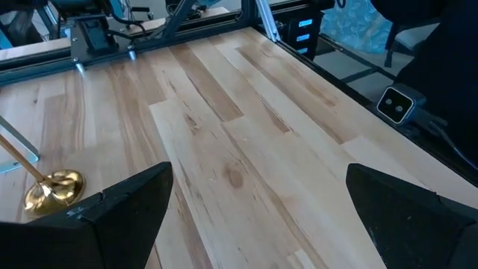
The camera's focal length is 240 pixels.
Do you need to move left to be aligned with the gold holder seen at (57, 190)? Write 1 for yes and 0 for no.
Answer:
1
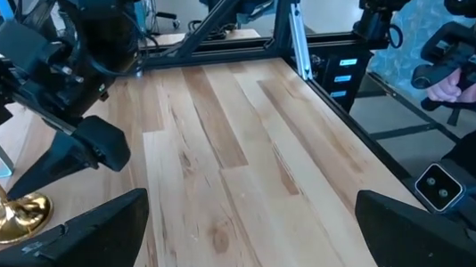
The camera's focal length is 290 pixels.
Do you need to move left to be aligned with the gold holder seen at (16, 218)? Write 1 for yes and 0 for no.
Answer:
1
